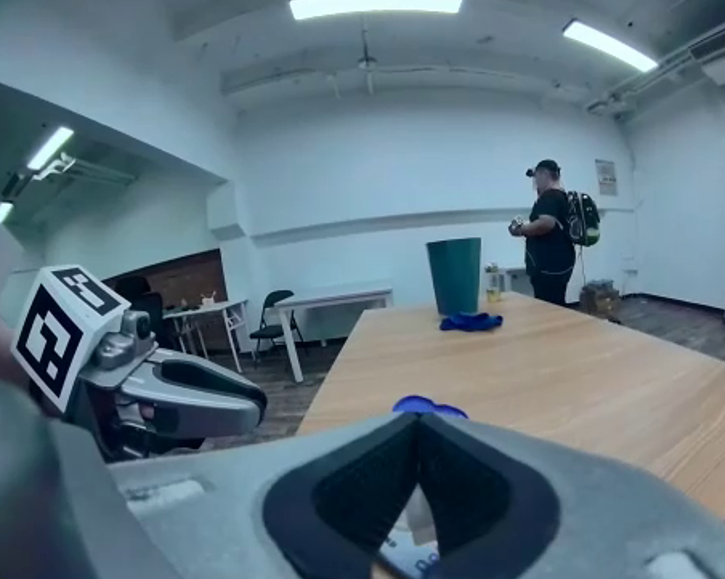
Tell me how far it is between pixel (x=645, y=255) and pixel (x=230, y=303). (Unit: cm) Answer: I get 557.9 cm.
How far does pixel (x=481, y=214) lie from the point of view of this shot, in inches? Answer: That's 99.1 in.
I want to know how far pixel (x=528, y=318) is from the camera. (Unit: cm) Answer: The depth is 65.7 cm.
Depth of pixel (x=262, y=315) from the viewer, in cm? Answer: About 274.7 cm.
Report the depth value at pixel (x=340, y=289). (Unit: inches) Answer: Its depth is about 90.7 in.
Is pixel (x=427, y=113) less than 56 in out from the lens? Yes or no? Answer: no
